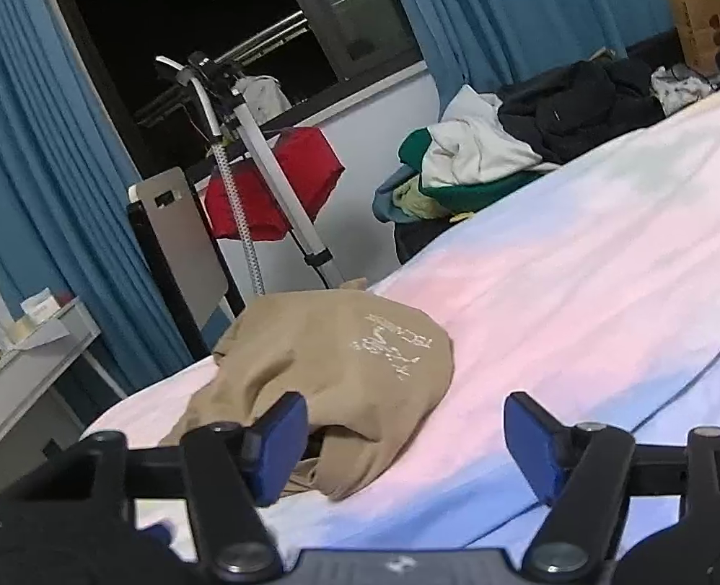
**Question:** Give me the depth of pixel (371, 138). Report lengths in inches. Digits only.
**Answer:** 68.0

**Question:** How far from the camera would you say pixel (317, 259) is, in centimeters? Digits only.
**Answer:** 126.1

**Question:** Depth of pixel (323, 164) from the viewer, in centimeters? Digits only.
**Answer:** 143.8

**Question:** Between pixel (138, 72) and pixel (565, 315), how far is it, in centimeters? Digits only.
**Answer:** 215.3

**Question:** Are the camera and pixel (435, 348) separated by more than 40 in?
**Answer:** no

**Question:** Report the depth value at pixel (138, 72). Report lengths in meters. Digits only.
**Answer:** 1.997

